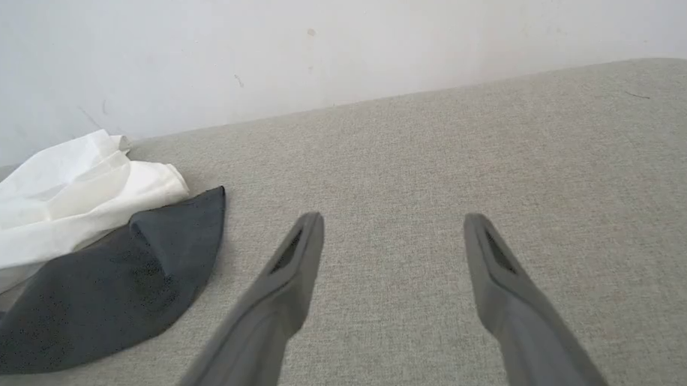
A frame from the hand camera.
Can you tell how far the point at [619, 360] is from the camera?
0.156 m

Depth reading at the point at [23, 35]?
0.530 m

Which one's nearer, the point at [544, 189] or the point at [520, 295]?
the point at [520, 295]

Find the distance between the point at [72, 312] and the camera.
0.235 m

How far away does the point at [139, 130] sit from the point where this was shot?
0.632 m

